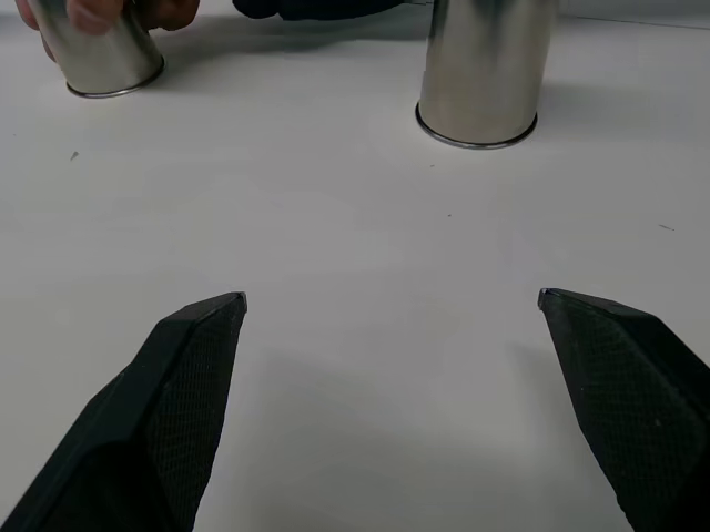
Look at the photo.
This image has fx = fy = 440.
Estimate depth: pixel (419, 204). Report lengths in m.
Depth: 0.185 m.
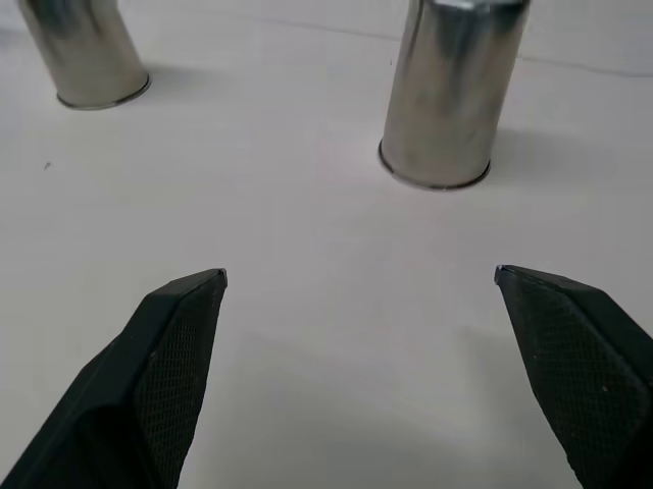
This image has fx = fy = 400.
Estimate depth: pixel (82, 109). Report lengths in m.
Depth: 0.254 m.
